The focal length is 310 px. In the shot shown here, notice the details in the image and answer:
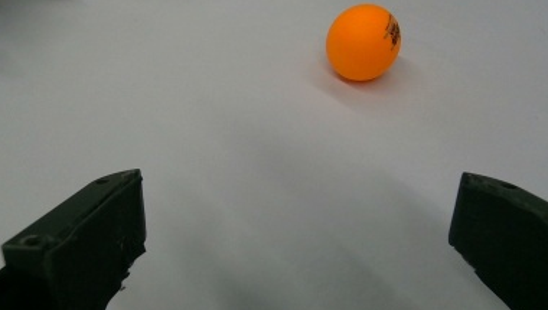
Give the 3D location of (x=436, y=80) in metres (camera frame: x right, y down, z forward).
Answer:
(0.094, -0.043, 0.183)

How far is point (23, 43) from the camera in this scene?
0.222 metres

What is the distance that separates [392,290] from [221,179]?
3.39 inches

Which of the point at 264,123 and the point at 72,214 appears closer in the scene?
the point at 72,214

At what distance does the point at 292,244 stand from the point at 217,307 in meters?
0.038

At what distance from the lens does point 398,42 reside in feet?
0.541

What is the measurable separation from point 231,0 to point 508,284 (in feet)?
0.802

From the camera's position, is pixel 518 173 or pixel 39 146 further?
pixel 39 146

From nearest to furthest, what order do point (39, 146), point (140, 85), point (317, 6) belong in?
point (39, 146) → point (140, 85) → point (317, 6)

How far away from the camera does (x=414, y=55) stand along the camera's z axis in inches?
7.75

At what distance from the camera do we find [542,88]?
0.175 metres

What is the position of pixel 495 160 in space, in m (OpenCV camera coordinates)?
(0.104, 0.003, 0.149)

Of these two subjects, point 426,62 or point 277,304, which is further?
point 426,62

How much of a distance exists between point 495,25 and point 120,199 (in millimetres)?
248

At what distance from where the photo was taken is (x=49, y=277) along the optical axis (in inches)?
2.08

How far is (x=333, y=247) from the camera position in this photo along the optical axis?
12.9 cm

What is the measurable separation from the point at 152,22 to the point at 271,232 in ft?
0.617

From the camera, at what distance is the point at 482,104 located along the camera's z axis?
0.170 m

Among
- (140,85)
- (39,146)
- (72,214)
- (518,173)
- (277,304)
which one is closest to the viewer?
(72,214)

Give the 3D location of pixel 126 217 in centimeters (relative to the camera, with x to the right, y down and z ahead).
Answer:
(-3.7, 1.5, 7.7)

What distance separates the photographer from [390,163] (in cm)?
15.1

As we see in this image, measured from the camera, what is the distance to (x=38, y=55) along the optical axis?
0.213 metres
